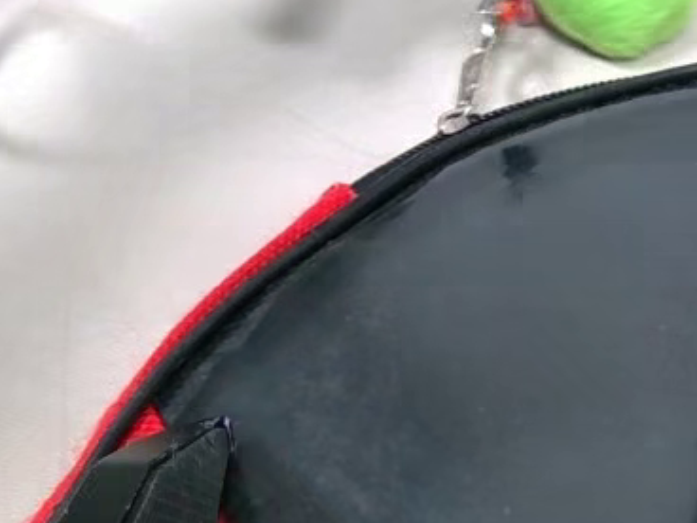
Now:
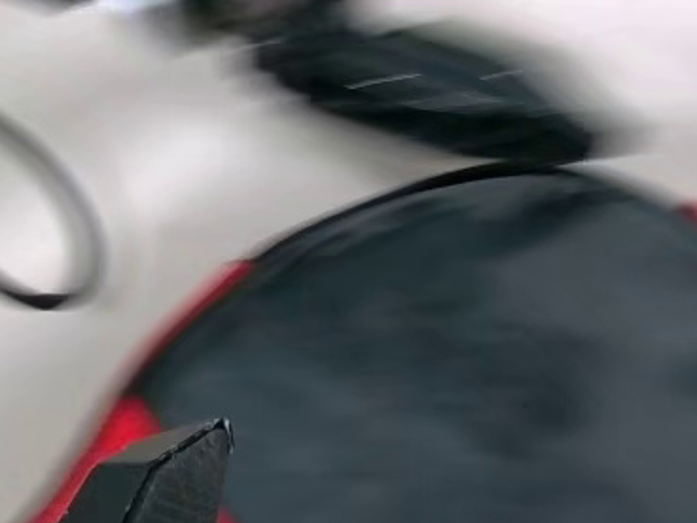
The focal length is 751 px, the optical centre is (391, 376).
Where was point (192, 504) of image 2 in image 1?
on the gripper
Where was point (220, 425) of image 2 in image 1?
on the gripper
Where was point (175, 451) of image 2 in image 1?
on the gripper
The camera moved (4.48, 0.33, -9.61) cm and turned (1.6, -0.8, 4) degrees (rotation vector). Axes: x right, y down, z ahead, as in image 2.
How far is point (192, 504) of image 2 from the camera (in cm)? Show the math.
In image 1: it moves with the camera, so can't triangulate
Depth: about 8.9 cm
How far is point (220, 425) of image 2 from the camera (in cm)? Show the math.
In image 1: it moves with the camera, so can't triangulate
Depth: about 10.4 cm
